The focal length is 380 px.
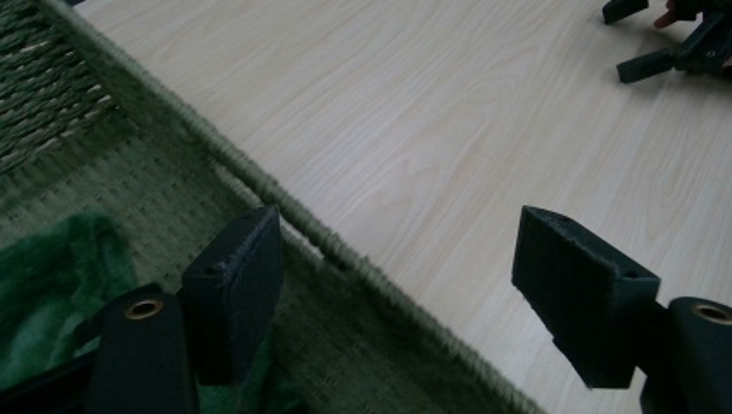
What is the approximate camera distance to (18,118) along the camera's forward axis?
0.812 ft

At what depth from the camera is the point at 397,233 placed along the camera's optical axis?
0.900 ft

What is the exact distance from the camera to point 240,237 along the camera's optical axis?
8.2 cm

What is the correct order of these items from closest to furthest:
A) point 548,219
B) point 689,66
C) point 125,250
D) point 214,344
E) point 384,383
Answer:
point 214,344, point 548,219, point 384,383, point 125,250, point 689,66

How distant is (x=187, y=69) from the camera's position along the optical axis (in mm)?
329

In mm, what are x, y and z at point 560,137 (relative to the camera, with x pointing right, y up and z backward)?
(174, 63, -335)

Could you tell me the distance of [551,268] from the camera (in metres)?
0.09

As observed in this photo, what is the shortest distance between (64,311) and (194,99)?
0.598 ft

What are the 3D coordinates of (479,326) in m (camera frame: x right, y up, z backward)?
(0.075, -0.080, -0.249)

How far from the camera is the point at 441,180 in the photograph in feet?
0.98

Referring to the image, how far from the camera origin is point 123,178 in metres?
0.27

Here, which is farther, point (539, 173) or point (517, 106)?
point (517, 106)

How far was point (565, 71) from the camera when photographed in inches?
14.85

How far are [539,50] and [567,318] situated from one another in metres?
0.38

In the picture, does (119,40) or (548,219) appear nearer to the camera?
(548,219)

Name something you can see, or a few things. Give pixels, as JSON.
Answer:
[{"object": "green basket", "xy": [285, 207]}]

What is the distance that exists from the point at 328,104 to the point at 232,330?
0.916 feet

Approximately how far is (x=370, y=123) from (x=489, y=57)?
0.15m
